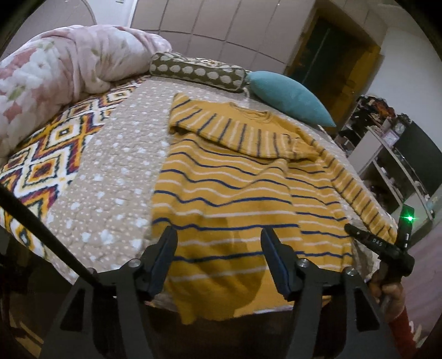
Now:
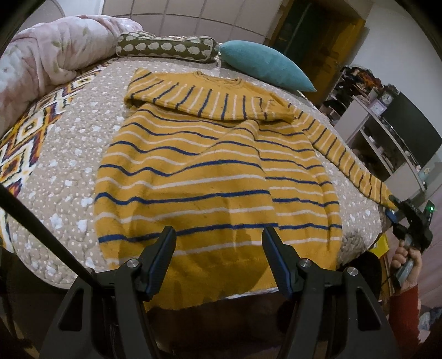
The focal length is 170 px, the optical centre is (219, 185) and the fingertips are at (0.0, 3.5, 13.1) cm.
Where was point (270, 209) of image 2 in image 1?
[299, 240]
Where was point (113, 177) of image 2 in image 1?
[170, 204]
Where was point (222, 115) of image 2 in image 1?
[258, 152]
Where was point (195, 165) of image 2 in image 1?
[241, 199]
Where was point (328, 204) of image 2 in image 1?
[343, 237]
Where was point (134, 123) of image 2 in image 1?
[183, 153]
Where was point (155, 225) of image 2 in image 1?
[209, 250]
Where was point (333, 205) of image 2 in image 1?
[346, 237]
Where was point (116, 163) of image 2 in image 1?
[171, 190]
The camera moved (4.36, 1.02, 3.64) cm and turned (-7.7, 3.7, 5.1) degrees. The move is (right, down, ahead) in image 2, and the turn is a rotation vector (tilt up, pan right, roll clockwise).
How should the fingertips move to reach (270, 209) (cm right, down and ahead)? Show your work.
Same point in image 1: (299, 240)
Lens distortion: too large to triangulate
Depth: about 18.9 cm
Right of the camera: about 5.8 cm
Down from the camera: about 2.8 cm
Offset = (right, down, depth) - fingertips = (5.8, 2.8, 18.9) - (0.0, 3.5, 13.1) = (5.8, -0.7, 5.8) cm
Is that point where the fingertips would close? no
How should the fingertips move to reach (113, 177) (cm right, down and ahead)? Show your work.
Same point in image 1: (170, 204)
Lens distortion: too large to triangulate
Depth: about 15.5 cm
Right of the camera: about -11.3 cm
Down from the camera: about -0.7 cm
Offset = (right, down, depth) - fingertips = (-11.3, -0.7, 15.5) - (0.0, 3.5, 13.1) = (-11.3, -4.2, 2.4) cm
Is that point where the fingertips would close? no
